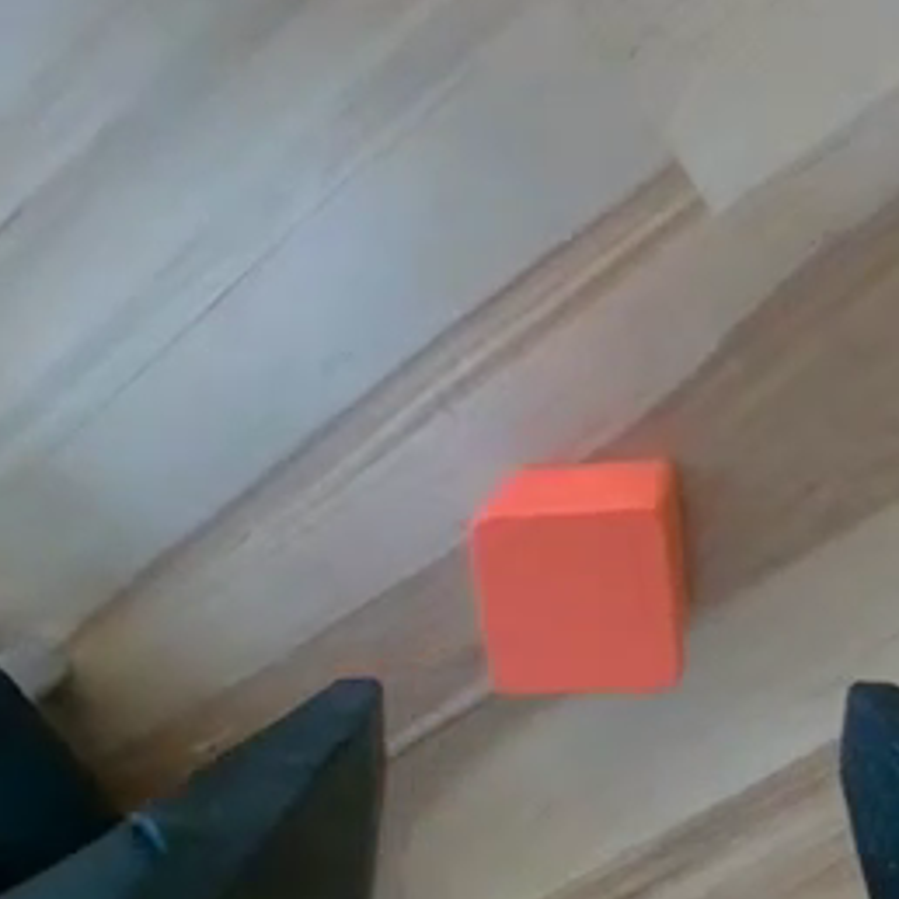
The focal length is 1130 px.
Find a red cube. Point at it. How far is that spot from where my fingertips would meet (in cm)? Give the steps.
Where the fingertips would meet: at (635, 741), depth ~ 11.0 cm
Red cube: at (580, 576), depth ~ 17.2 cm
Ahead = object depth - fingertip depth = 17.2 - 11.0 = 6.2 cm
Right of the fingertips ~ -0.3 cm
Down from the fingertips ~ -1.4 cm
Distance = sqrt(ahead**2 + right**2 + down**2) = sqrt(6.2**2 + (-0.3)**2 + (-1.4)**2) = 6.4 cm
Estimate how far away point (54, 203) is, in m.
0.199
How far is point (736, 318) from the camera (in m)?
0.186
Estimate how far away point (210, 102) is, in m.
0.189
